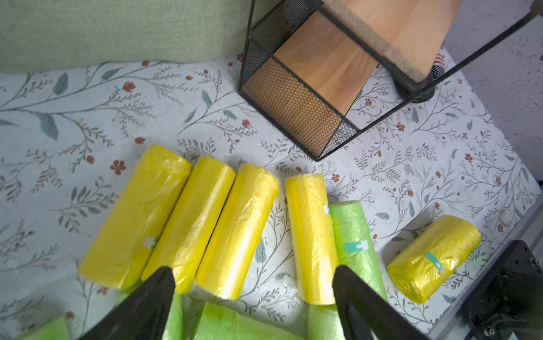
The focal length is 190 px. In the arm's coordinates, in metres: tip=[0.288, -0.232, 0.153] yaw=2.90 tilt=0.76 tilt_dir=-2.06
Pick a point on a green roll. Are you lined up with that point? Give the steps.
Green roll: at (219, 325)
Where the gripper would land if it went straight down: (235, 248)
Gap right in the picture ≈ -0.013 m
Gap up in the picture ≈ -0.065 m
Picture right, in the arm's axes = (cos(yaw), sin(yaw)) = (cos(2.90), sin(2.90)) = (-0.971, 0.239)
Picture up, in the arm's axes = (-sin(yaw), cos(yaw)) = (-0.239, -0.971)
Move = gap right × picture right + gap up × picture up = -0.013 × (-0.971, 0.239) + (-0.065) × (-0.239, -0.971) = (0.028, 0.060) m
Target = tip + move = (0.288, -0.232) + (0.028, 0.060) = (0.316, -0.172) m
Length of the move = √(0.028² + 0.060²) = 0.066 m
Lined up (within 0.02 m)? 0.066 ≥ 0.02, so no
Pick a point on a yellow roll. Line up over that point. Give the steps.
Yellow roll: at (114, 262)
Where the gripper would land if it went straight down: (235, 248)
Gap right in the picture ≈ -0.109 m
Gap up in the picture ≈ -0.008 m
Picture right, in the arm's axes = (cos(yaw), sin(yaw)) = (cos(2.90), sin(2.90)) = (-0.971, 0.239)
Picture up, in the arm's axes = (-sin(yaw), cos(yaw)) = (-0.239, -0.971)
Move = gap right × picture right + gap up × picture up = -0.109 × (-0.971, 0.239) + (-0.008) × (-0.239, -0.971) = (0.108, -0.018) m
Target = tip + move = (0.288, -0.232) + (0.108, -0.018) = (0.396, -0.250) m
Length of the move = √(0.108² + (-0.018)²) = 0.109 m
Already lined up (within 0.02 m)? 0.109 ≥ 0.02, so no
